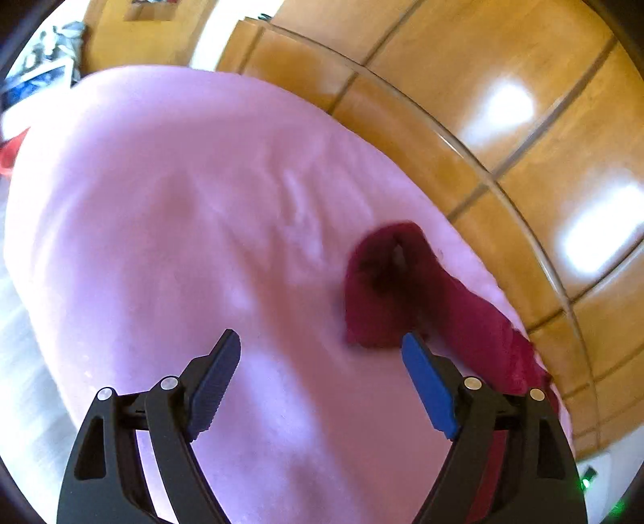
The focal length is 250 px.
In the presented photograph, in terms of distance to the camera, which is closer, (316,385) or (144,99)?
(316,385)

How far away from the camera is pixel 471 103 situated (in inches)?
12.89

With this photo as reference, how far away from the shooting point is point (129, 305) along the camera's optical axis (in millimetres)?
104

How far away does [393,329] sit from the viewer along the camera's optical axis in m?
0.189

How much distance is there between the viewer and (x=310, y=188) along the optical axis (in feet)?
0.810

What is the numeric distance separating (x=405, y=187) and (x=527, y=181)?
26.4 centimetres

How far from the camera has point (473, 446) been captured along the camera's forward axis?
4.2cm

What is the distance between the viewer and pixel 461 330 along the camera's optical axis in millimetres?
228

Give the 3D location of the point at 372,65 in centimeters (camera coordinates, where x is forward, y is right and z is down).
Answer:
(37.8, 10.2, -41.6)

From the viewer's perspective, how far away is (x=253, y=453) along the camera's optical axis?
9.7 centimetres

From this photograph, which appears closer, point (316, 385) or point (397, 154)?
point (316, 385)

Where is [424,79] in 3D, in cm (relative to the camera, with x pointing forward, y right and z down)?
(34.7, 19.5, -36.5)

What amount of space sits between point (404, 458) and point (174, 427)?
160 mm

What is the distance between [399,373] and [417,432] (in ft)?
0.173

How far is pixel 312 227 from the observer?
0.710 feet

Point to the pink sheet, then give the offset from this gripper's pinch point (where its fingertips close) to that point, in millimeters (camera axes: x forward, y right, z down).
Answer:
[181,222], offset (19, -97, -66)

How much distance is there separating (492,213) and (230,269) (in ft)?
1.612

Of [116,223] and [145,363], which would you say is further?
[116,223]
